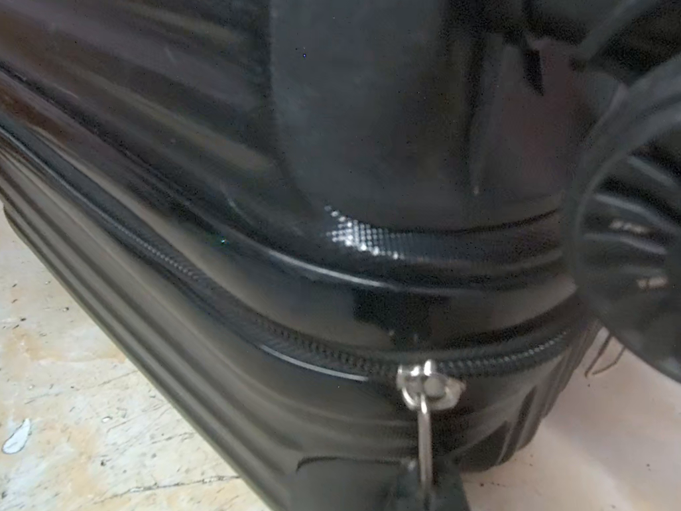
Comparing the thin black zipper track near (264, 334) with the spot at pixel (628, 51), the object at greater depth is the thin black zipper track near (264, 334).
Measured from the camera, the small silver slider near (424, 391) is 9.0 cm away.
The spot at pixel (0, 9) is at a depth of 15.1 cm.
